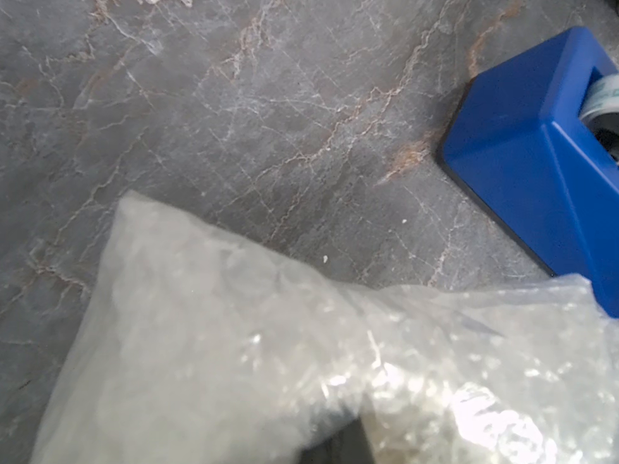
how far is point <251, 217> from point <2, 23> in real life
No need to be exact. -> approx. 10 cm
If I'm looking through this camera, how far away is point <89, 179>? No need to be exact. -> approx. 15 cm
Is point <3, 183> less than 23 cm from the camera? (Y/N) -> Y
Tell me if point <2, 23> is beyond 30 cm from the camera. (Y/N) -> N
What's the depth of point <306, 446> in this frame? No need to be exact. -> approx. 8 cm
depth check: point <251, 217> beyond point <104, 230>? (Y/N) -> Y
